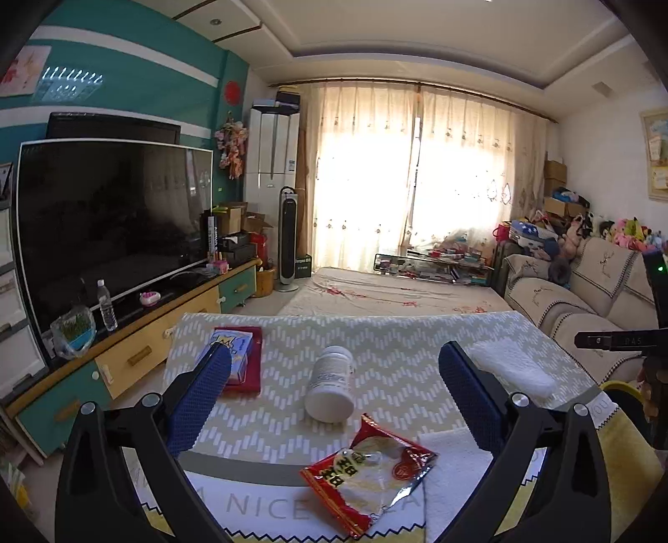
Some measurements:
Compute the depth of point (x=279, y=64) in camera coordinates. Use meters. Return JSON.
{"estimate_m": 2.00}
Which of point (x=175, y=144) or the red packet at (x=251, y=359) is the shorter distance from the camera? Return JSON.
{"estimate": "red packet at (x=251, y=359)"}
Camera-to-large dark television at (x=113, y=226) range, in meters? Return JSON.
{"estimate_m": 0.98}
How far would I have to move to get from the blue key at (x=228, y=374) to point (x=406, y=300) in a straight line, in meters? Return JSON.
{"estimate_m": null}
